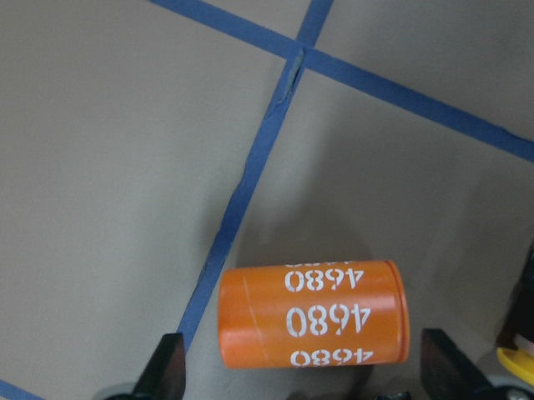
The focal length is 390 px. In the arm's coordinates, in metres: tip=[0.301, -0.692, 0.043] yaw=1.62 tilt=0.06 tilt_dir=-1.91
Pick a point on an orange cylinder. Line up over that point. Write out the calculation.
Orange cylinder: pixel (312, 316)
Where the gripper would land: (299, 337)
Gap right in the picture ≈ 0.005 m
Gap up in the picture ≈ 0.009 m
Picture right, in the arm's axes = (cos(yaw), sin(yaw)) = (cos(1.62), sin(1.62)) = (-0.049, 0.999)
Picture up, in the arm's axes = (-sin(yaw), cos(yaw)) = (-0.999, -0.049)
Move = gap right * picture right + gap up * picture up = 0.005 * (-0.049, 0.999) + 0.009 * (-0.999, -0.049) = (-0.009, 0.005) m
Goal = tip + move = (0.301, -0.692) + (-0.009, 0.005) = (0.292, -0.687) m
Length of the move = sqrt((-0.009)^2 + 0.005^2) = 0.010 m
Lined up before the move (within 0.02 m)? 0.010 < 0.02, so yes
